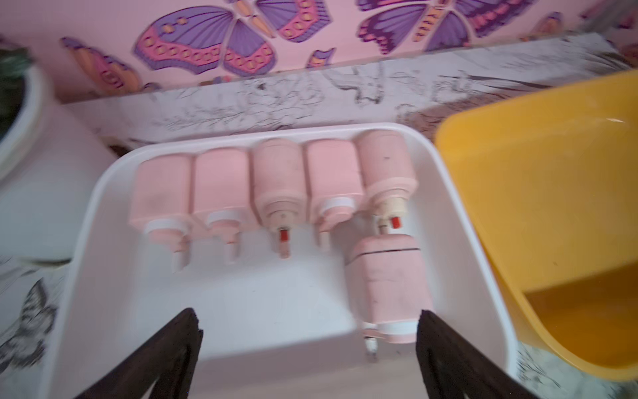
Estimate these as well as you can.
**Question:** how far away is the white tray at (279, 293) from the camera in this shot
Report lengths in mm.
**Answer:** 244 millimeters

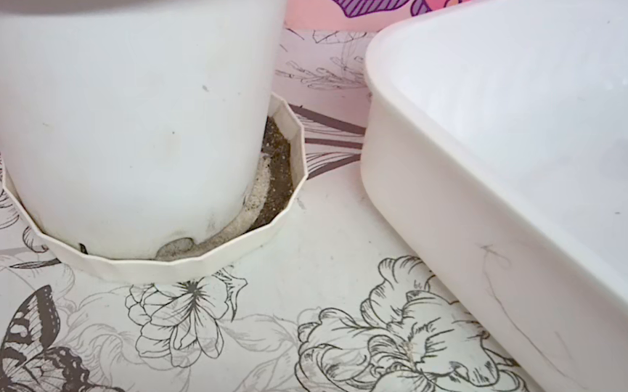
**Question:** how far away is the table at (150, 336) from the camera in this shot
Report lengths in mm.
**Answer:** 195 millimeters

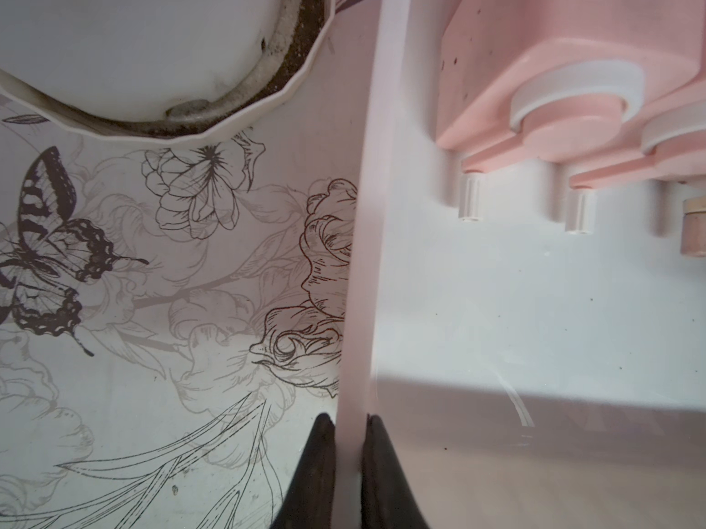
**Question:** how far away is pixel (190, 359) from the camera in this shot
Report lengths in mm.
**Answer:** 141 millimeters

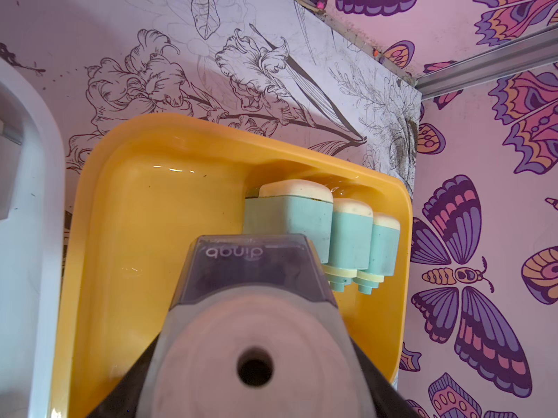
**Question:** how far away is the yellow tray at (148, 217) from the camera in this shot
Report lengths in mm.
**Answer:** 185 millimeters

